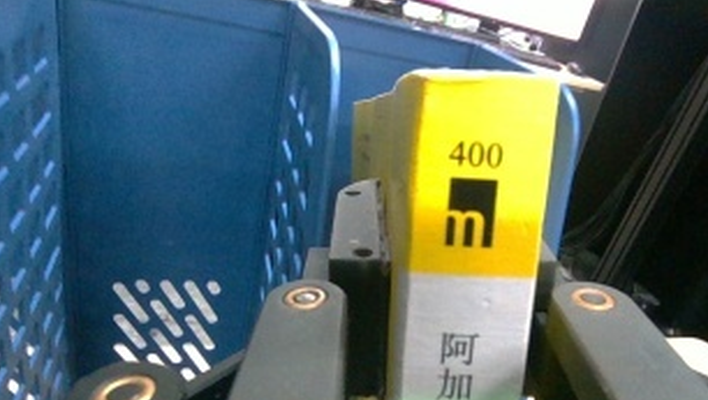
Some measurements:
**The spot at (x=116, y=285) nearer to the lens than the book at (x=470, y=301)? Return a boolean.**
False

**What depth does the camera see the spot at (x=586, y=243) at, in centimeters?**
Around 172.4 cm.

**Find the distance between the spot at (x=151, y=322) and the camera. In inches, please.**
Around 10.0 in.

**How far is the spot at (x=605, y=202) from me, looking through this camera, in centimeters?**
Around 165.0 cm.

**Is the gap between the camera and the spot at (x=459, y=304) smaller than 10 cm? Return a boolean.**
True

